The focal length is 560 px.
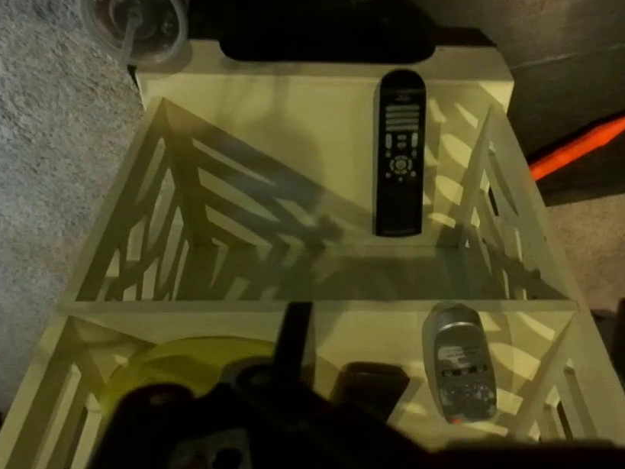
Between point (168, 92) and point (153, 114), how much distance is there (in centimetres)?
3.6

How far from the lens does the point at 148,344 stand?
437 mm

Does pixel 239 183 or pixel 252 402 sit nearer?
pixel 252 402

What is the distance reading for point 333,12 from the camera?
2.191 feet

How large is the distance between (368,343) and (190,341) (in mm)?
135

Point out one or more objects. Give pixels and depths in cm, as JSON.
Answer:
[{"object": "side panel", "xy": [597, 378], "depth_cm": 37.4}]

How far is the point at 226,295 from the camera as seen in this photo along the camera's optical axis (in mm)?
730

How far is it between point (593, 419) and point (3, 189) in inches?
54.02

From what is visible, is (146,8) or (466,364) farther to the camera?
(146,8)

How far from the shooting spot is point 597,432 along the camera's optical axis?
373mm

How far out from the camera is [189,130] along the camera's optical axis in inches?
26.50

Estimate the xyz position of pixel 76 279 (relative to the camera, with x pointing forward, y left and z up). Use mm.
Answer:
(442, 178, -34)

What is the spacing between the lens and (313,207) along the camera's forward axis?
29.71 inches

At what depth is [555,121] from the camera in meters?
0.753

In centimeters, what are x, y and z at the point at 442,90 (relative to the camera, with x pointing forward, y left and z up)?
(63.3, -14.8, 16.4)

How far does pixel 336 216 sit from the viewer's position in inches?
30.09

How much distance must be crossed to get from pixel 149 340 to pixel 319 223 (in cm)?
37.6

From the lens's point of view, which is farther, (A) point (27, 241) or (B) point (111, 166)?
(A) point (27, 241)
